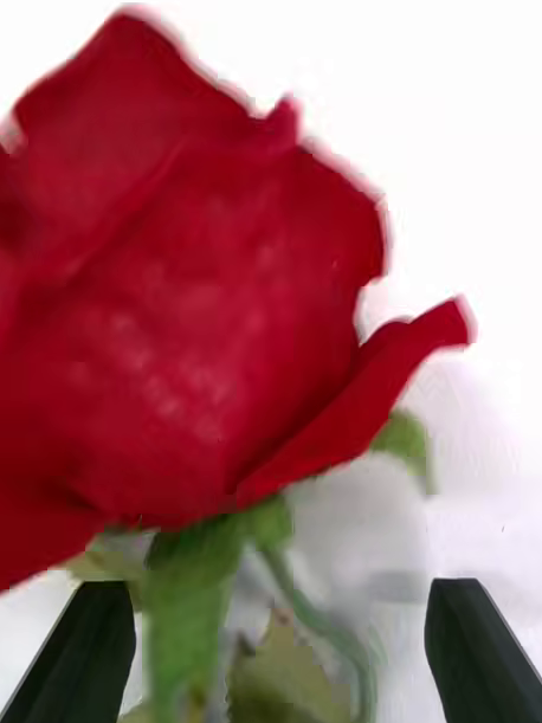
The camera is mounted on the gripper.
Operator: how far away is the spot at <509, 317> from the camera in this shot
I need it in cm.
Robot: 10.6 centimetres
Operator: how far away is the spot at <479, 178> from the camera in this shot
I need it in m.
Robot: 0.105 metres
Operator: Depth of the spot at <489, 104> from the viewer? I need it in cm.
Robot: 10.3 centimetres
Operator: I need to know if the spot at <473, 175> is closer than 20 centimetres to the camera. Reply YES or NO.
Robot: YES
